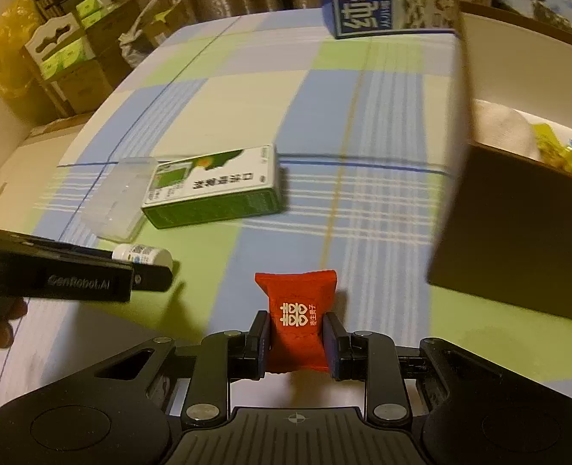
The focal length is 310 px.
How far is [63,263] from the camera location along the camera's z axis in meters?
0.120

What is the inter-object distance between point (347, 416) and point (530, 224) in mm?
123

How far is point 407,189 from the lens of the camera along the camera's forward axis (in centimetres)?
24.7

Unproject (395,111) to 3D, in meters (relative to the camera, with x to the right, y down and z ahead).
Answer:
(0.114, -0.128, 0.304)

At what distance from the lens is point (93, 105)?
1.061m

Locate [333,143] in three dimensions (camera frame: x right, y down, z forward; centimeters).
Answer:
(4.4, -8.4, 29.2)

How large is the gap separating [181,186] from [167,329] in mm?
115

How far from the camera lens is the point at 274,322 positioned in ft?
0.455

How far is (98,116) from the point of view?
0.441 meters

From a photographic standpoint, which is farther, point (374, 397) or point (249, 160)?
point (249, 160)

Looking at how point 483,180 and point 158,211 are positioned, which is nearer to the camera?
point 483,180

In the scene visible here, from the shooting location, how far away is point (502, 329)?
16.7cm

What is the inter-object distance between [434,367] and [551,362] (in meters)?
0.160

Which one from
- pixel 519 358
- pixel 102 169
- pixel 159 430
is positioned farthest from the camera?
pixel 102 169

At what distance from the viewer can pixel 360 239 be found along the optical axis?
229 millimetres

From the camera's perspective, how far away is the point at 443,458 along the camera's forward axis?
0.131ft

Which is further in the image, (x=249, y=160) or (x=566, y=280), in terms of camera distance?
(x=249, y=160)

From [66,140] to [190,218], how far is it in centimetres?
116.9

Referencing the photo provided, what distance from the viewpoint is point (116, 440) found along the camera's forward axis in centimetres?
4.3

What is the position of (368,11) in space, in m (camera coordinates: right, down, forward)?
(0.119, -0.330, 0.384)

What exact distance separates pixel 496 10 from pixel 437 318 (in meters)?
0.292

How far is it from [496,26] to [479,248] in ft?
0.809

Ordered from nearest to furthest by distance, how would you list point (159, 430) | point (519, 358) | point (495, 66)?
1. point (159, 430)
2. point (519, 358)
3. point (495, 66)
